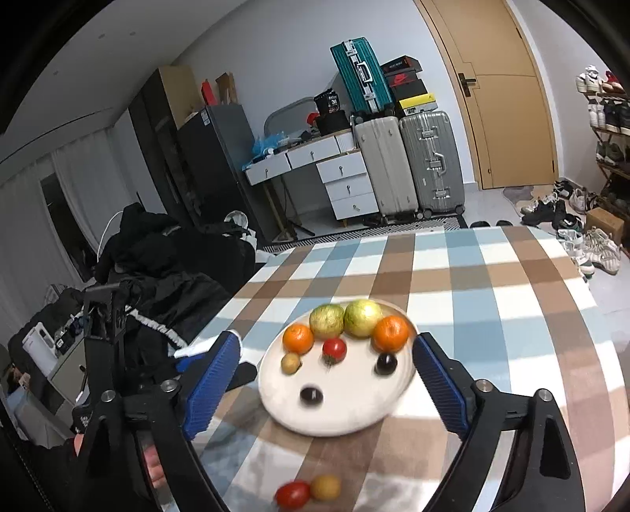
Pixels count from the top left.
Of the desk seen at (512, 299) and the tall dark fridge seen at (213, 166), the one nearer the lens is the desk.
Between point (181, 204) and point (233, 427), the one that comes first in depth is point (233, 427).
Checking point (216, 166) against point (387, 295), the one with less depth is point (387, 295).
